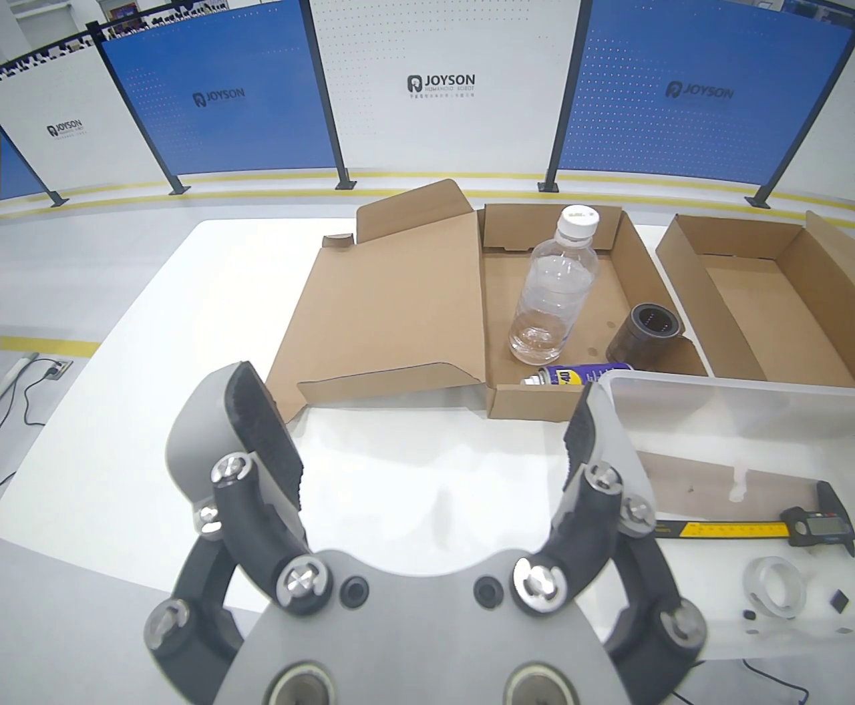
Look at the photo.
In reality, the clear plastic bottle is 5.6 cm wide.
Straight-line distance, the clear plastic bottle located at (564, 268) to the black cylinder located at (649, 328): 15.7 cm.
